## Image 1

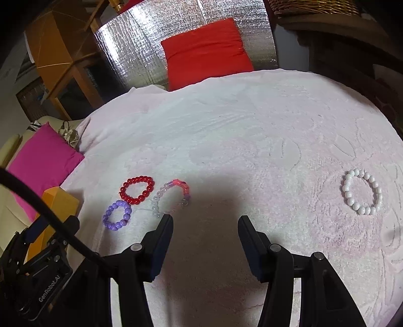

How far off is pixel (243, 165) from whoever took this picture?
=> 7.5 inches
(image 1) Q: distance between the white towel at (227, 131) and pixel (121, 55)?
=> 38.0 inches
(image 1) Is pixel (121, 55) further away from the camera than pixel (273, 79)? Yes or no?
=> yes
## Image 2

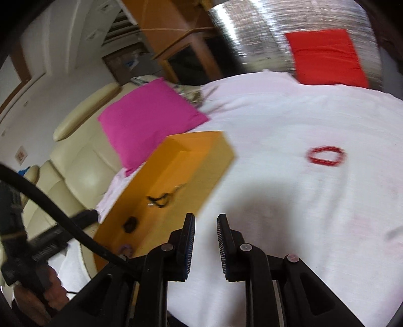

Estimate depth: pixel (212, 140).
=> 12.0 inches
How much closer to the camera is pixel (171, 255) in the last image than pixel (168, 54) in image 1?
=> 21.1 inches
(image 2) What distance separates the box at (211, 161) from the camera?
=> 10.2 inches
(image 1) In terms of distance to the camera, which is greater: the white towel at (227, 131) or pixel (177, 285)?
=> the white towel at (227, 131)
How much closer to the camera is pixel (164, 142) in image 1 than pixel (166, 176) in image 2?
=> 4.1 inches
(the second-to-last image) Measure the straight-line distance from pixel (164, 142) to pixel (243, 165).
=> 6.4 inches
